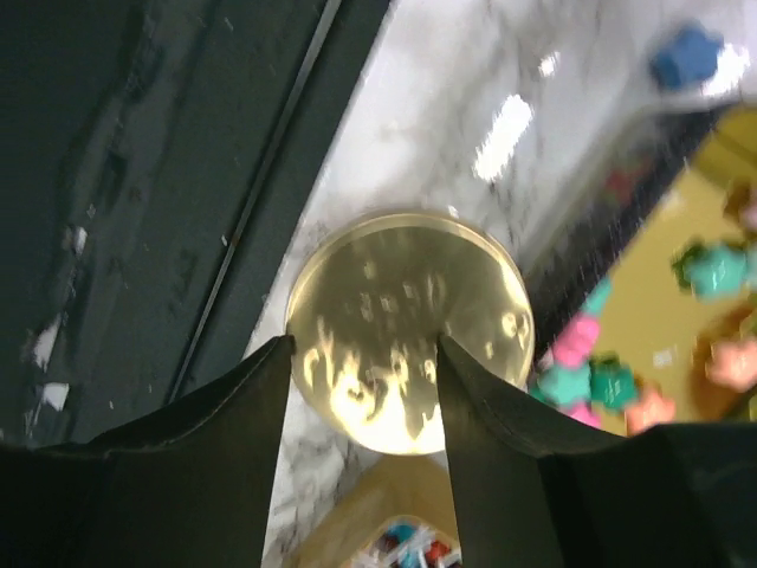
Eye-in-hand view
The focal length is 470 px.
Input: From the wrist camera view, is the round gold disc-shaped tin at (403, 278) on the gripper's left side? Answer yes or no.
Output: no
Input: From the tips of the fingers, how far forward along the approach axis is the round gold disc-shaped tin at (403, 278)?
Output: about 0.014 metres
